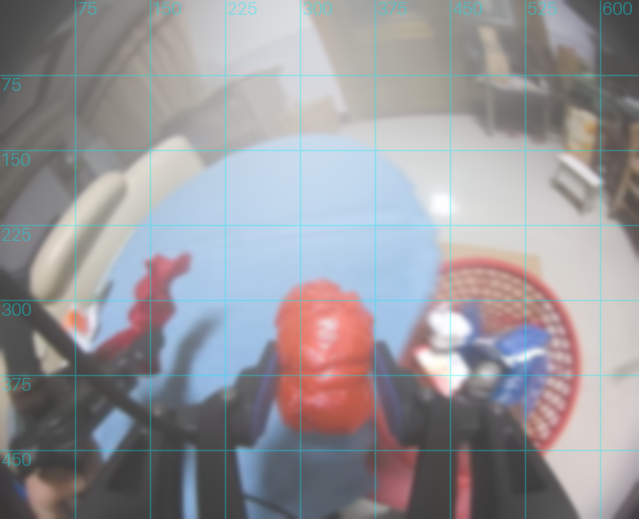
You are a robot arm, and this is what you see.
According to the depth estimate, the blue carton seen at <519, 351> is 19.8 cm from the camera.
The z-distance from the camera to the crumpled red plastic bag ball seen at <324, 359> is 9.9 cm.
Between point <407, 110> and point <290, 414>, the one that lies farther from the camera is point <407, 110>.
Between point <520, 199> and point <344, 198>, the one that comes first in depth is point <344, 198>.
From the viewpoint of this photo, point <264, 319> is 24.1 cm away.
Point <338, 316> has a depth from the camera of 11.3 cm.
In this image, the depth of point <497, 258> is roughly 36.9 cm.
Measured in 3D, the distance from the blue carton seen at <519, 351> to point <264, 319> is 28.1 cm.
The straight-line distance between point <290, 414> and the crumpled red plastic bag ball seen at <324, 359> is 3.0 cm.
